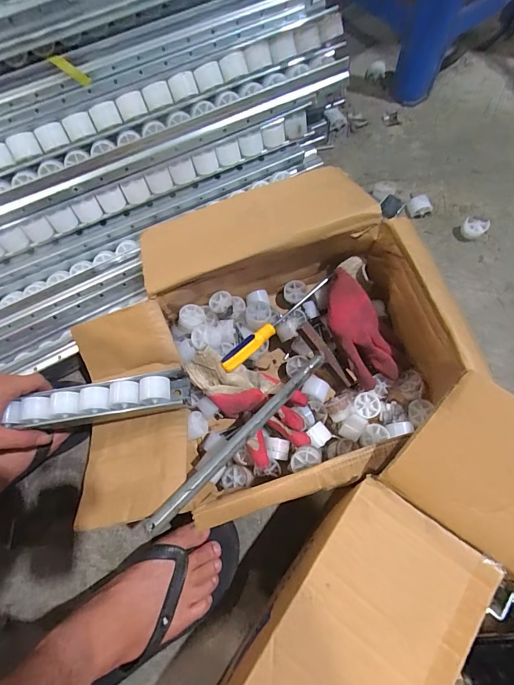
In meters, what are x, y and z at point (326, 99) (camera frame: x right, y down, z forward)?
(0.110, -0.386, 0.579)

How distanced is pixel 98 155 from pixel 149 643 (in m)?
0.601

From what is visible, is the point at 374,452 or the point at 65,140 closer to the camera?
the point at 374,452

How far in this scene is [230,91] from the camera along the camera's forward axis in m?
0.510

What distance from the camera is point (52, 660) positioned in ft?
1.045

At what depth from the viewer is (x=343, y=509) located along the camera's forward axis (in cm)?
35.0

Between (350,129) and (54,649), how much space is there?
2.832 ft

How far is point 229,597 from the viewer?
1.467 feet

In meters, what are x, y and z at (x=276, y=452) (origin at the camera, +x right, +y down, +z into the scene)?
(0.024, 0.139, 0.460)

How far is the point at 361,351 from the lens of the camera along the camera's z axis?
1.572 ft

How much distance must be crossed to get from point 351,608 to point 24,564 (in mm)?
420

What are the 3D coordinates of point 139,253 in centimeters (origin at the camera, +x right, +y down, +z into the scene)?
(-17.1, -13.0, 53.3)

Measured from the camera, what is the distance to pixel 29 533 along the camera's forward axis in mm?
488

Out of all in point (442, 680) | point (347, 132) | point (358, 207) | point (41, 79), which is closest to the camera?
point (442, 680)

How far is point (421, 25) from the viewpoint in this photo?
65.6cm

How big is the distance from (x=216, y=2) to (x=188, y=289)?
1.482 feet

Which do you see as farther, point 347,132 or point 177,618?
point 347,132

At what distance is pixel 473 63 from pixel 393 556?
3.165 feet

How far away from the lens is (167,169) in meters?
0.527

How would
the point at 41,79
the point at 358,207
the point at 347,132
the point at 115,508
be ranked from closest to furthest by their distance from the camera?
1. the point at 115,508
2. the point at 358,207
3. the point at 41,79
4. the point at 347,132

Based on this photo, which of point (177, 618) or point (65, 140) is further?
point (65, 140)

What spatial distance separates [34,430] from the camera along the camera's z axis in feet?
1.430

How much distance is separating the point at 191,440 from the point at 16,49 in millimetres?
581
